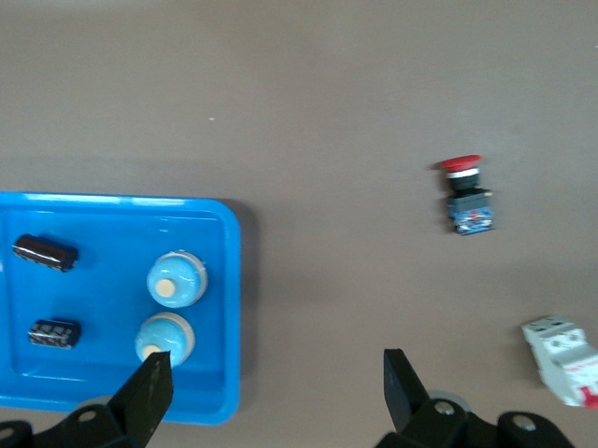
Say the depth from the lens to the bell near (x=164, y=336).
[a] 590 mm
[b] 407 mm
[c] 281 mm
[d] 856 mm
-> b
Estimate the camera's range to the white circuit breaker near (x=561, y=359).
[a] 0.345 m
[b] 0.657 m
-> a
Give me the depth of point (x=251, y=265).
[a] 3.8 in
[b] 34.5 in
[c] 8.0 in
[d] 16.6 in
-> d
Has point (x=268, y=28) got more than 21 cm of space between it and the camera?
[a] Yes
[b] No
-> a
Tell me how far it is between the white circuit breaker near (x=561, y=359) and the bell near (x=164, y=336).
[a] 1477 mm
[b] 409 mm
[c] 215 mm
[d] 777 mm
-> b
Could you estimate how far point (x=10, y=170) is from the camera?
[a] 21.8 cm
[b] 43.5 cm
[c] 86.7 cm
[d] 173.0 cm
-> b
